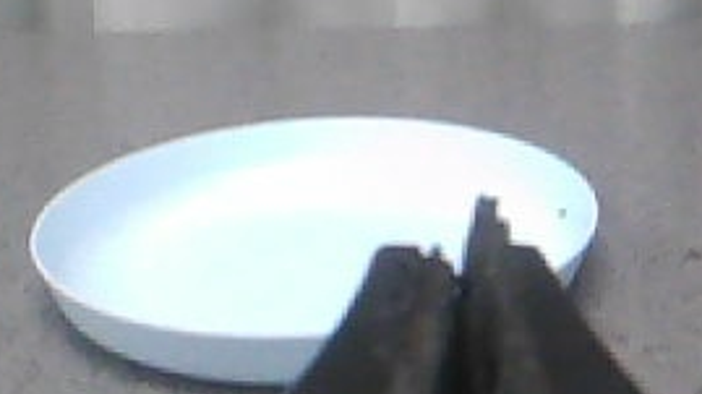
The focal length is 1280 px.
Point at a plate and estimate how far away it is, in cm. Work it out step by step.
Location: (257, 233)
Opposite edges: (60, 308), (576, 168)
Size in pixels = √((576 − 60)² + (308 − 168)²) = 535 px
True size ≈ 18.5 cm
Distance = focal length × true size ÷ size in pixels = 1280 × 18.5 ÷ 535 = 44.3 cm
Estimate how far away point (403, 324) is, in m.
0.102
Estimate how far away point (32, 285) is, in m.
0.426
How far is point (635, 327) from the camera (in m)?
0.389
